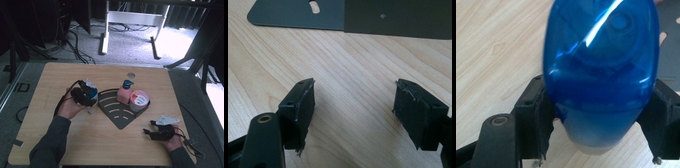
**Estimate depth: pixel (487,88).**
Roughly 23.2 cm.

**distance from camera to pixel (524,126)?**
Roughly 7.8 cm.

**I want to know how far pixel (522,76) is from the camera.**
Roughly 23.1 cm.

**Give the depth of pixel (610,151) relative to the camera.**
Roughly 19.4 cm.

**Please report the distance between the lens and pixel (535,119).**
Roughly 7.7 cm.

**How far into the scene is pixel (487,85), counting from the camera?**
Roughly 23.3 cm.

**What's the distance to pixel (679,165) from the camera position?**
Roughly 18.2 cm.

